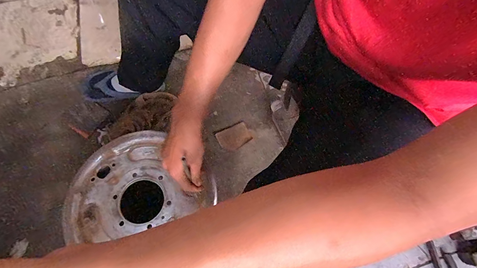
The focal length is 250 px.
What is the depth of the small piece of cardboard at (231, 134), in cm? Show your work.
Endpoints: (219, 144), (249, 129)
Actual size ≈ 10.5 cm
Apparent size = √((249 - 219)² + (144 - 129)²) = 34 px
Distance = focal length × actual size / apparent size = 250 × 10.5 / 34 = 77.2 cm
